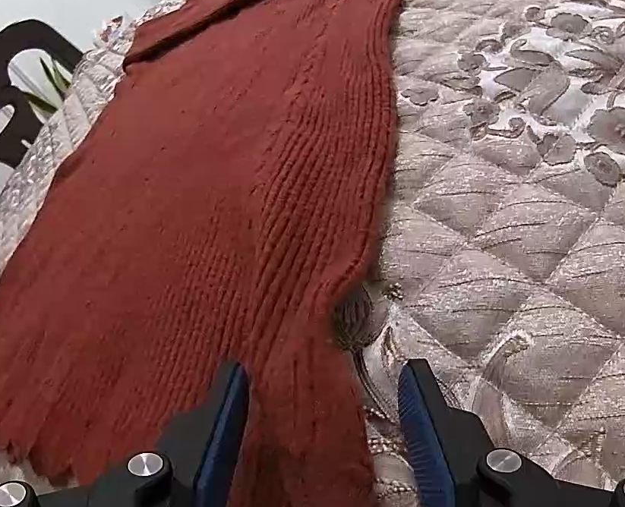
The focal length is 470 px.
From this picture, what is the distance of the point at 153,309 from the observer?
6.82 inches

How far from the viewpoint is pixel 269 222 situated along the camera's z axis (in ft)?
0.517

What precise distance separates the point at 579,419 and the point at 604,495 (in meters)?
0.029

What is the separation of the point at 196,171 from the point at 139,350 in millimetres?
95

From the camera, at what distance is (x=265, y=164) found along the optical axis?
0.596 ft

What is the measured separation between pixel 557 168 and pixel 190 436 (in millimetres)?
133

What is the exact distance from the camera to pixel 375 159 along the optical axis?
0.564ft

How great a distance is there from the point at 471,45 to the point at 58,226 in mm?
280

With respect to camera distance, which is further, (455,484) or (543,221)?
(543,221)

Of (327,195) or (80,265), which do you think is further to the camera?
(80,265)

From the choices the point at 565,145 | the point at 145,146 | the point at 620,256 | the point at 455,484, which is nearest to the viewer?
the point at 455,484

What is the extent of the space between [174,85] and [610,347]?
0.329m

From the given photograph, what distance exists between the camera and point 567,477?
8.7cm

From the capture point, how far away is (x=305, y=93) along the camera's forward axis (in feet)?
0.695

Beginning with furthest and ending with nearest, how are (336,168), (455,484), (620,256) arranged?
1. (336,168)
2. (620,256)
3. (455,484)

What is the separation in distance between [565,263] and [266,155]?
119 mm

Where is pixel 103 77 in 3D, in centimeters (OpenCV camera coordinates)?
(-27.9, -23.6, 55.1)

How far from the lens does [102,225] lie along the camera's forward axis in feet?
0.815

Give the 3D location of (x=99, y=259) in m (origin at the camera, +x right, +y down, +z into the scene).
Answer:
(-0.109, 0.003, 0.223)

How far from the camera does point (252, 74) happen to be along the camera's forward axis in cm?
26.3

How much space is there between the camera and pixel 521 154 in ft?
0.484

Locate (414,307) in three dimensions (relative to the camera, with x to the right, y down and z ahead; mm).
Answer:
(30, 16, 135)

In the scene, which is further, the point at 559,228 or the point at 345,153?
the point at 345,153
